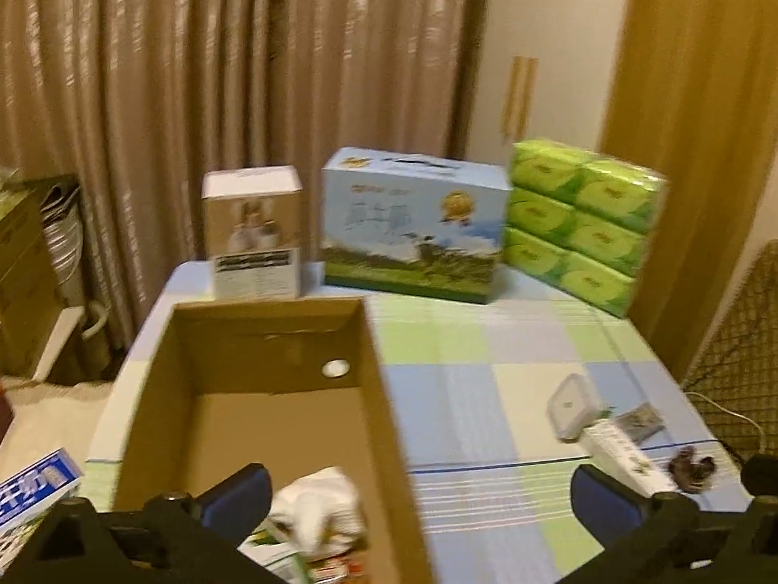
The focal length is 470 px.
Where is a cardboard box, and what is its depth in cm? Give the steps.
Position in the image: (408, 224)
Opposite edges: (323, 212), (502, 235)
Size in pixels = √((502 - 323)² + (235 - 212)²) = 180 px
Physical size ≈ 27.2 cm
Distance from the camera = focal length · physical size / size in pixels = 470 · 27.2 / 180 = 71.0 cm
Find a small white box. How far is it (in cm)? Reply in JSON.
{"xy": [252, 207], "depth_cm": 58.4}
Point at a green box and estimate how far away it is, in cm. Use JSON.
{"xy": [589, 280], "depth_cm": 77.8}
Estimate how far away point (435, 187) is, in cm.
64.3
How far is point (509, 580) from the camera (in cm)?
38.7
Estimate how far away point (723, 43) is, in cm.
62.4
